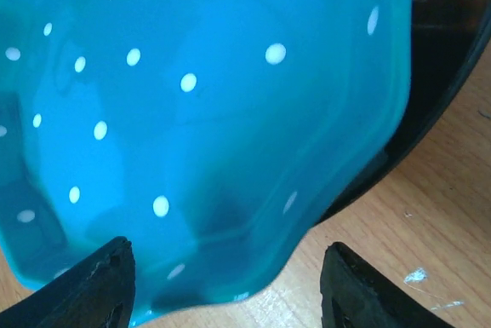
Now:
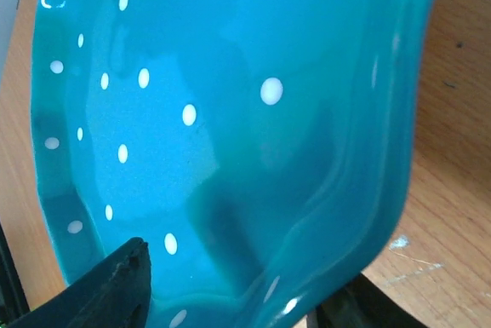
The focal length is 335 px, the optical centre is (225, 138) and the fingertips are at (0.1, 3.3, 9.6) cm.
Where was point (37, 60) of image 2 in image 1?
out of view
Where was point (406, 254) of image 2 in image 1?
[422, 288]
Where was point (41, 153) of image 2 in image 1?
out of view
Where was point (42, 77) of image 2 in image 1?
out of view
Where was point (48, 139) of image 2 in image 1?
out of view
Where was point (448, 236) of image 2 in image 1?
[471, 273]
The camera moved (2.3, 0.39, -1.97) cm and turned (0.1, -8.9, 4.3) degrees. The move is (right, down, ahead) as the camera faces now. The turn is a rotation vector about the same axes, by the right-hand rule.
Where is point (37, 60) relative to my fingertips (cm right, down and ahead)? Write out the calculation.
Same point in image 1: out of view, so can't triangulate
Depth by eye ≈ 19.0 cm
Right of the camera ≈ -10.8 cm
Down from the camera ≈ -4.5 cm
Offset = (right, down, depth) - fingertips = (-10.8, -4.5, 19.0) - (0.1, 3.3, 9.6) = (-10.9, -7.8, 9.4) cm
Between the fingers? no
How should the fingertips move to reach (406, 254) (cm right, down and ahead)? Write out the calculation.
Same point in image 1: (422, 288)
Lens distortion: small
Without the rotation = (422, 288) rotated by (-0.1, 8.9, -4.3) degrees = (513, 287)
Parallax in x = 513 - 406 = 107 px
Pixels from centre = 513 - 225 = 288 px
Depth = (focal length * move right - pixels from centre * move ahead) / parallax = (335 * 2.3 - 288 * (-1.97)) / 107 = (770.5 - (-567.36)) / 107 = 1337.86 / 107 = 12.5 cm
Right of the camera ≈ 6.9 cm
Down from the camera ≈ 4.4 cm
Offset = (right, down, depth) - fingertips = (6.9, 4.4, 12.5) - (0.1, 3.3, 9.6) = (6.8, 1.1, 2.9) cm
Between the fingers? no
